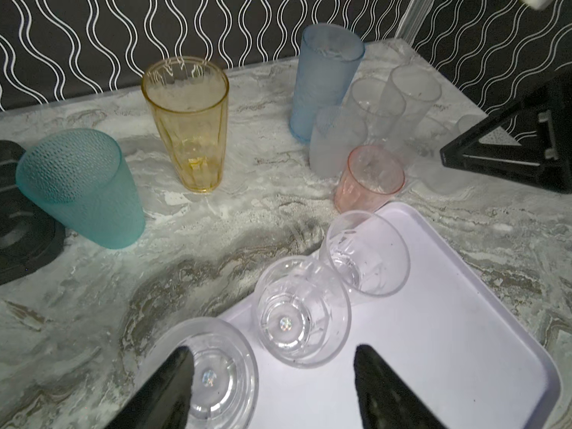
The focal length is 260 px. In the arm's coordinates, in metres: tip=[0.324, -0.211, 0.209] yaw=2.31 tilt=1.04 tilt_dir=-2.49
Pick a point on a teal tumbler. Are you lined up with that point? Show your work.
Teal tumbler: at (72, 173)
Where the gripper would land if it went straight down: (254, 373)
Gap right in the picture ≈ -0.189 m
Gap up in the picture ≈ 0.163 m
Picture right, in the arm's axes = (cos(yaw), sin(yaw)) = (cos(2.31), sin(2.31)) = (-0.674, 0.739)
Picture up, in the arm's axes = (-sin(yaw), cos(yaw)) = (-0.739, -0.674)
Move = gap right * picture right + gap up * picture up = -0.189 * (-0.674, 0.739) + 0.163 * (-0.739, -0.674) = (0.007, -0.250) m
New position = tip + move = (0.324, -0.211) + (0.007, -0.250) = (0.331, -0.461) m
Distance to move = sqrt(0.007^2 + (-0.250)^2) = 0.250 m
Lined up (within 0.02 m)? 0.250 >= 0.02, so no
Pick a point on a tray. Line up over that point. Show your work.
Tray: at (445, 333)
Where the gripper would land if it went straight down: (254, 373)
Gap right in the picture ≈ 0.234 m
Gap up in the picture ≈ 0.043 m
Picture right, in the arm's axes = (cos(yaw), sin(yaw)) = (cos(2.31), sin(2.31)) = (-0.674, 0.739)
Picture up, in the arm's axes = (-sin(yaw), cos(yaw)) = (-0.739, -0.674)
Move = gap right * picture right + gap up * picture up = 0.234 * (-0.674, 0.739) + 0.043 * (-0.739, -0.674) = (-0.189, 0.144) m
New position = tip + move = (0.324, -0.211) + (-0.189, 0.144) = (0.135, -0.067) m
Distance to move = sqrt((-0.189)^2 + 0.144^2) = 0.238 m
Lined up before moving (within 0.02 m)? 0.238 >= 0.02, so no
